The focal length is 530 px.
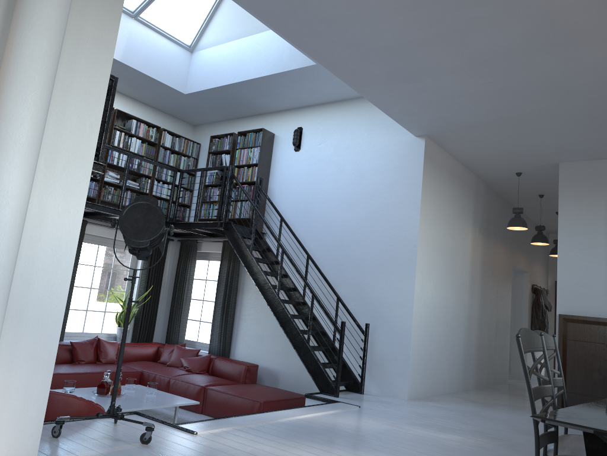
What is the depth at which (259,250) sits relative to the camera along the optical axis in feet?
24.7

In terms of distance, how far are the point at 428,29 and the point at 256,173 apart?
4.30 m

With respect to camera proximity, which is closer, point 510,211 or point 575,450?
point 575,450

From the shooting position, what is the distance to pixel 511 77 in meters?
5.04

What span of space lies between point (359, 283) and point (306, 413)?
2512mm

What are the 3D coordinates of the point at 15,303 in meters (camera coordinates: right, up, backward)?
(-1.47, -0.49, -2.69)

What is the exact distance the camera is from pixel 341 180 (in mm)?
7510

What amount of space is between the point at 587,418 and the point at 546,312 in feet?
35.3

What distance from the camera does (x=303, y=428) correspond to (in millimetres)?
4153

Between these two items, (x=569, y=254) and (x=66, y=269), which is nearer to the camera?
(x=66, y=269)

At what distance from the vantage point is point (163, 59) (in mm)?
7935

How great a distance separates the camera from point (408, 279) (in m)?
6.58

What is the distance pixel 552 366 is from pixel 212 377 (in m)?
8.49

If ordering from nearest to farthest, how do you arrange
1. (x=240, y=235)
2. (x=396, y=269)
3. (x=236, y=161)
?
1. (x=396, y=269)
2. (x=240, y=235)
3. (x=236, y=161)

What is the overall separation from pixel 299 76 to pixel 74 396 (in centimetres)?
489

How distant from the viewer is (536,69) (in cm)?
483

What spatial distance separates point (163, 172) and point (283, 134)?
85.3 inches

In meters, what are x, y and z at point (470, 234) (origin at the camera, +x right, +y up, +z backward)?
(2.61, -0.42, -8.18)

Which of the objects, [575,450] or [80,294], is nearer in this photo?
[575,450]

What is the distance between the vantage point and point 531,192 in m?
9.09

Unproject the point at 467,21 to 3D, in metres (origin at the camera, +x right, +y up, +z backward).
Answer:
(1.31, 1.48, -4.19)

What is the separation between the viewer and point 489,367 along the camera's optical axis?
28.6ft

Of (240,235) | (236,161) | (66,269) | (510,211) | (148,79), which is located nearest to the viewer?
(66,269)
